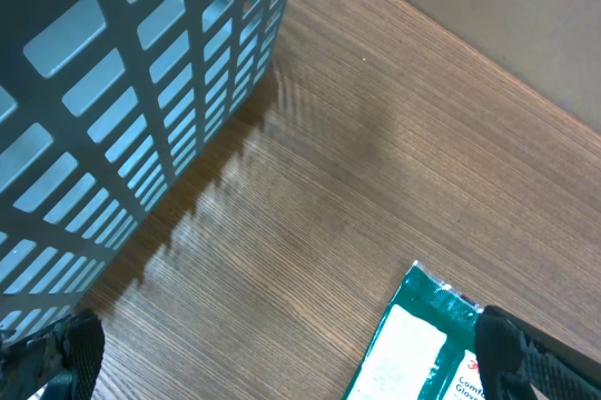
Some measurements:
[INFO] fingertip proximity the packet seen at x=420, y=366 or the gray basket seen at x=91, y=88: The gray basket.
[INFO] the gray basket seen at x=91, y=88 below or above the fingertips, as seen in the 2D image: Above.
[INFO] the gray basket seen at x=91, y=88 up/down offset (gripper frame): Up: 0.053 m.
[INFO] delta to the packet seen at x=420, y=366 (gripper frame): Right: 0.113 m; down: 0.199 m; forward: 0.151 m.
